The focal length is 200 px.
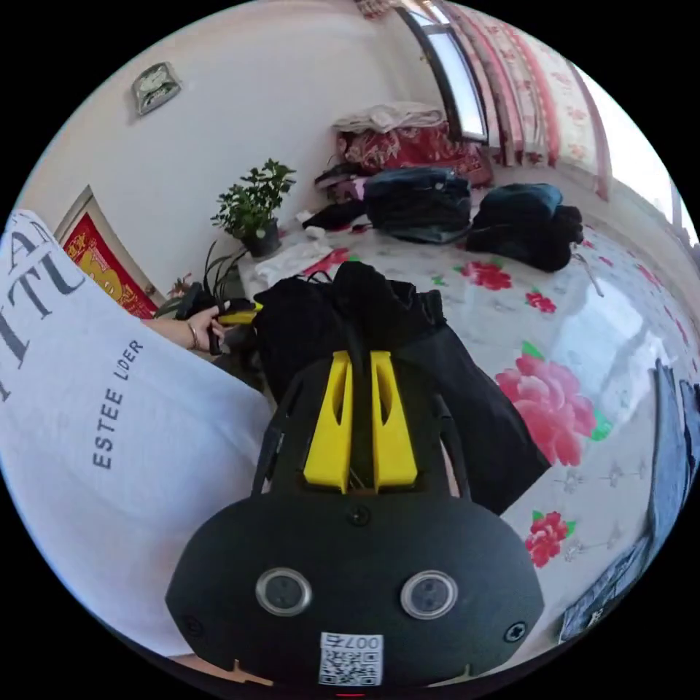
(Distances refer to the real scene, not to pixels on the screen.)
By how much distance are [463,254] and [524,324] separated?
358mm

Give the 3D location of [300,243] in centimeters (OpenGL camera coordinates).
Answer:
(-26.4, 62.0, -100.9)

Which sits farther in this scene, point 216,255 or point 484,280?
point 216,255

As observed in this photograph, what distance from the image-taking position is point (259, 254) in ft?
3.15

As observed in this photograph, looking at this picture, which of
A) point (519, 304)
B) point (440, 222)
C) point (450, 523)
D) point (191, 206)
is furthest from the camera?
point (191, 206)

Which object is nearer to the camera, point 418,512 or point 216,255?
point 418,512

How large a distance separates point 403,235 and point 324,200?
1000mm

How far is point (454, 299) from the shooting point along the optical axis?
461mm

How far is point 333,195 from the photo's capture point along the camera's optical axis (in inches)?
47.07

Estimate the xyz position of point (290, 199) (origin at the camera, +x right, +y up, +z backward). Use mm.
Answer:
(-425, 1142, -1204)

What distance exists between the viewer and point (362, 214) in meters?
1.08

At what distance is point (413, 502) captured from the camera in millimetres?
46

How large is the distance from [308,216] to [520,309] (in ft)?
4.35

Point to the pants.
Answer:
(467, 408)

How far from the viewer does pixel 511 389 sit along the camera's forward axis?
290 mm

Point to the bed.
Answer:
(627, 305)

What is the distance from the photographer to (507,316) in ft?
1.27

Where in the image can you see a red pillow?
(408, 146)

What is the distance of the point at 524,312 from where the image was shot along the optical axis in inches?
14.91

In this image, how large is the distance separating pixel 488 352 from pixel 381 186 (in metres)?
0.64
